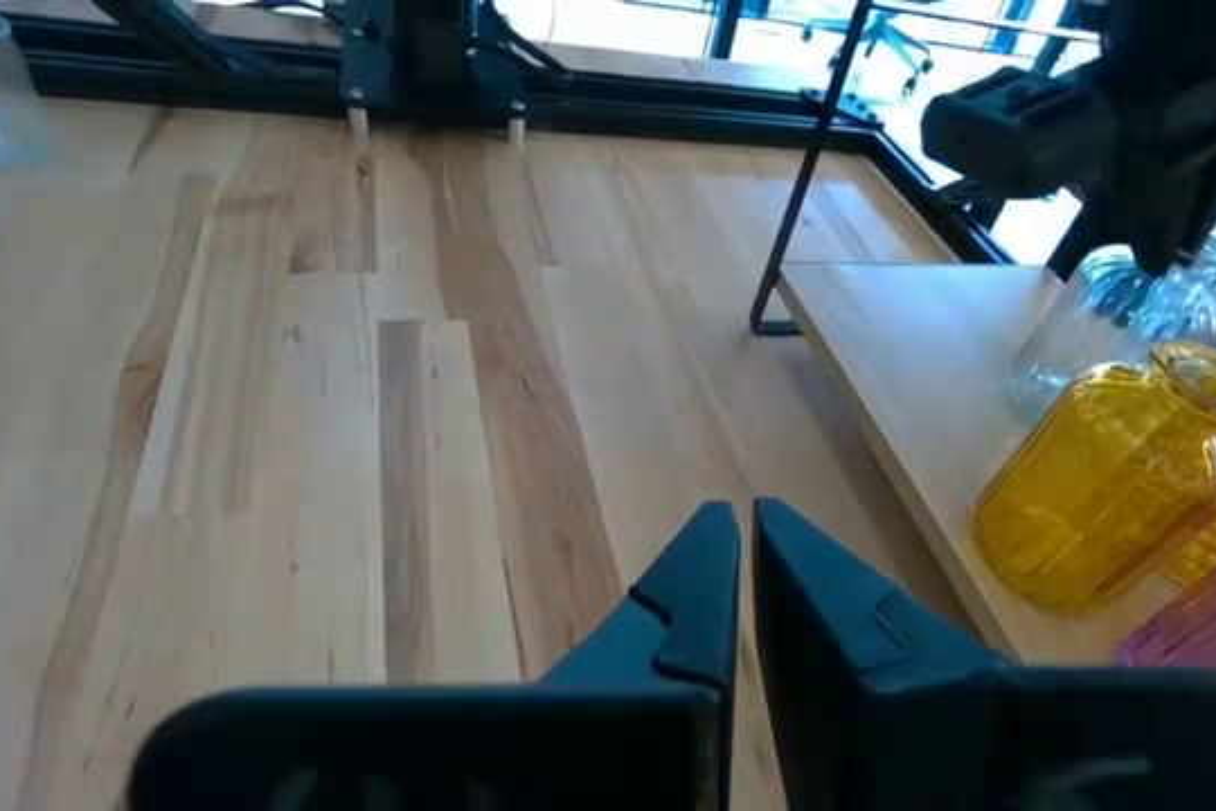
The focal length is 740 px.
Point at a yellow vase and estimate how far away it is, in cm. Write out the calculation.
Position in the image: (1127, 471)
Endpoints: (1062, 398), (1183, 543)
Apparent size = sqrt((1183 - 1062)^2 + (543 - 398)^2) = 189 px
Real size: about 5.9 cm
Distance = focal length * real size / apparent size = 740 * 5.9 / 189 = 23.1 cm
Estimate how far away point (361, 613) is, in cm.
26.0
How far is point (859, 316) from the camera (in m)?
0.38
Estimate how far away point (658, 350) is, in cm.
40.0
